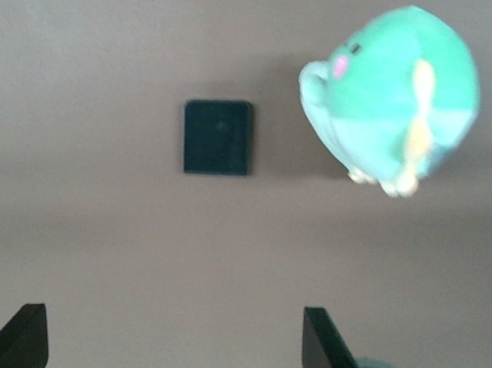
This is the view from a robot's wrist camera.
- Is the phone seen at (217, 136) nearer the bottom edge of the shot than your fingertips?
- No
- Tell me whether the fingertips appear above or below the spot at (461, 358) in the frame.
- Above
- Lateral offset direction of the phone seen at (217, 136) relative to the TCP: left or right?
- Right
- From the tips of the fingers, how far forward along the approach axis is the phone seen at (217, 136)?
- About 321 millimeters
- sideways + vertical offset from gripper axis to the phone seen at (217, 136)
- Right by 25 millimeters, then up by 48 millimeters
